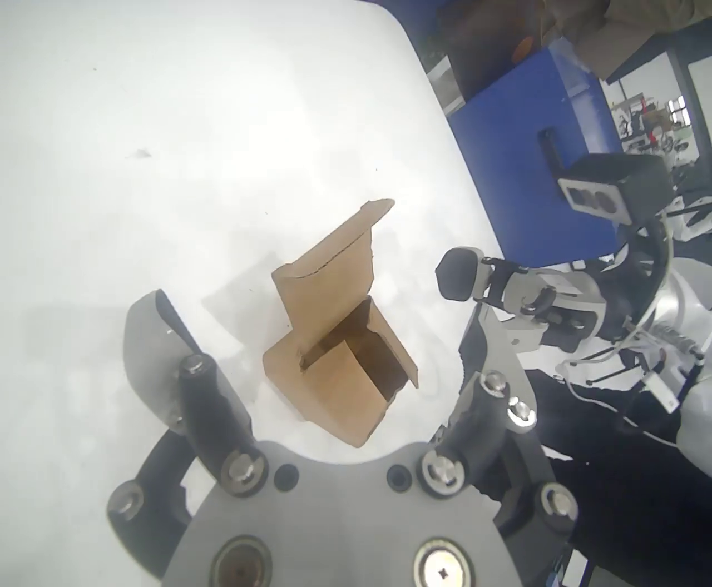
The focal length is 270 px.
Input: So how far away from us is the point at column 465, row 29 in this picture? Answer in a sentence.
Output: The distance from the camera to the point at column 465, row 29 is 19.1 inches.
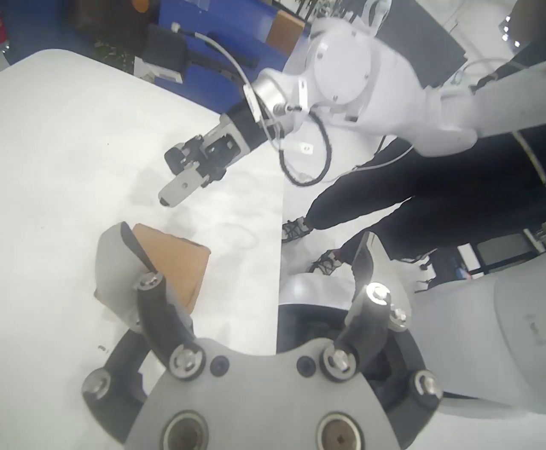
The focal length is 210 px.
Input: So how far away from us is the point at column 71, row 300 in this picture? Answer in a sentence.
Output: The distance from the camera to the point at column 71, row 300 is 8.6 inches.
